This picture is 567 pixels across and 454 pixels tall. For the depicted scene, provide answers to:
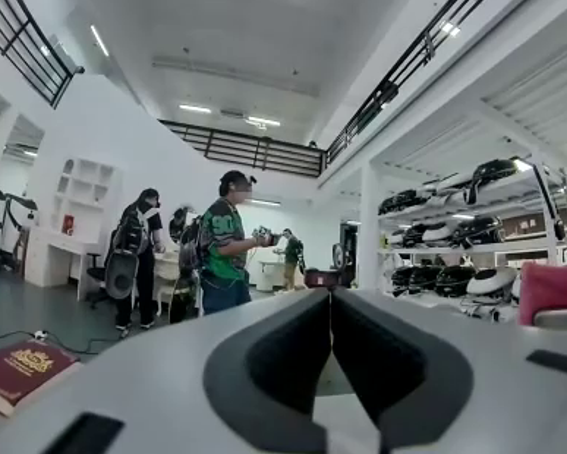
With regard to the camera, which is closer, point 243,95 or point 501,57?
point 501,57

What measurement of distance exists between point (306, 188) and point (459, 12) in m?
4.519

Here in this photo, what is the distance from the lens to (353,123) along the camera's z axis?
148.25 inches

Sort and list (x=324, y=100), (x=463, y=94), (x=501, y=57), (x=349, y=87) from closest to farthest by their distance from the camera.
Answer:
(x=501, y=57) → (x=463, y=94) → (x=349, y=87) → (x=324, y=100)

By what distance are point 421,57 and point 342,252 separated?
2.606 meters

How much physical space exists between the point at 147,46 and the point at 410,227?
263.20 inches

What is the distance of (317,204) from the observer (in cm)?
547.9

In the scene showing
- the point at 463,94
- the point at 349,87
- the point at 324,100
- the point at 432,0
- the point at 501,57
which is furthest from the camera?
the point at 324,100

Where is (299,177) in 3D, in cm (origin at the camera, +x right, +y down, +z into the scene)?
(37.5, -118.5, 529.1)

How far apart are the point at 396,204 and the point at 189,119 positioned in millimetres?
5770

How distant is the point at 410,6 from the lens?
1995 mm

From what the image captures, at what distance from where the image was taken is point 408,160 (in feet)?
9.236

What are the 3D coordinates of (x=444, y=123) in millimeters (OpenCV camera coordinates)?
(1666, -1034, 1750)

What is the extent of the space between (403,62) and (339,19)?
1.962 m

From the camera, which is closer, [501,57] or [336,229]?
[501,57]

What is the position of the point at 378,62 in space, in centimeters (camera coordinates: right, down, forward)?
(178.6, -320.8, 329.6)

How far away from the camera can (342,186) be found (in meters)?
4.310

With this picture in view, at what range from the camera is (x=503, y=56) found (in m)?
0.767

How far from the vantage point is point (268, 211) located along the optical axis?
5.430m

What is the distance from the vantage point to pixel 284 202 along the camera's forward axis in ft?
17.983

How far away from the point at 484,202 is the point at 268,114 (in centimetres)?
600.1

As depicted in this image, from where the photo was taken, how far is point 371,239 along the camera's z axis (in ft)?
8.889

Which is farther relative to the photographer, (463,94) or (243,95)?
(243,95)
